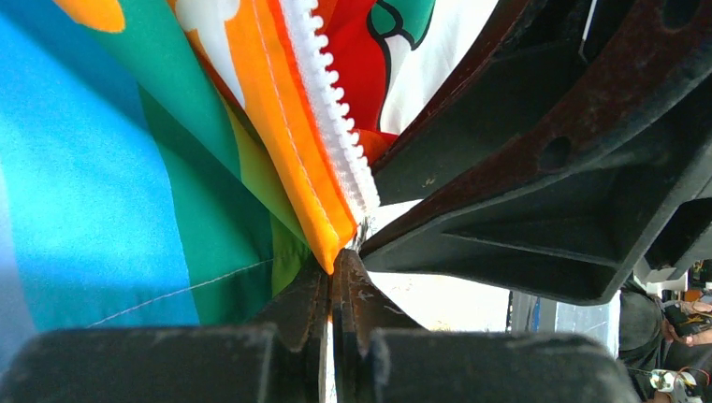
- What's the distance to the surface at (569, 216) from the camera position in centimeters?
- Approximately 12.0 centimetres.
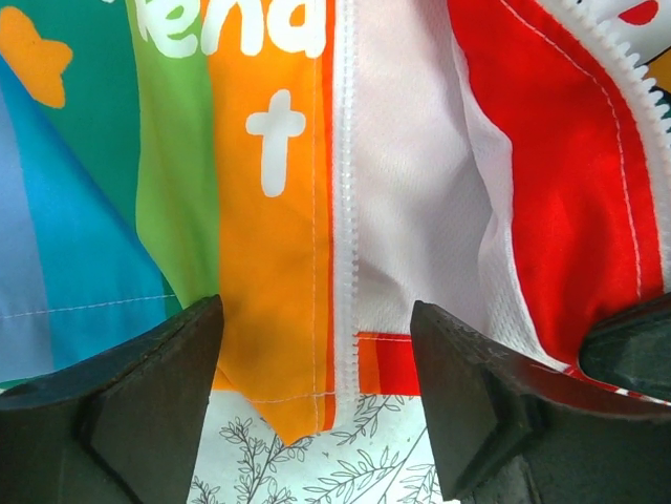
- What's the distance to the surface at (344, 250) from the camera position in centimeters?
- Approximately 14.7 centimetres.
